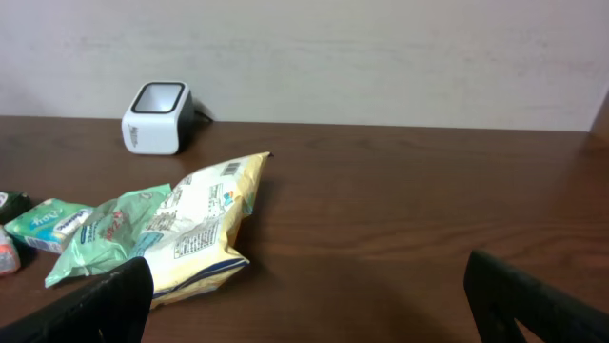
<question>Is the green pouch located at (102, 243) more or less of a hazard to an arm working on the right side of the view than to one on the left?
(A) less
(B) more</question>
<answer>A</answer>
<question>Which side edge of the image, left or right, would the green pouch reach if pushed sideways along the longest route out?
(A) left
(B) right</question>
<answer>B</answer>
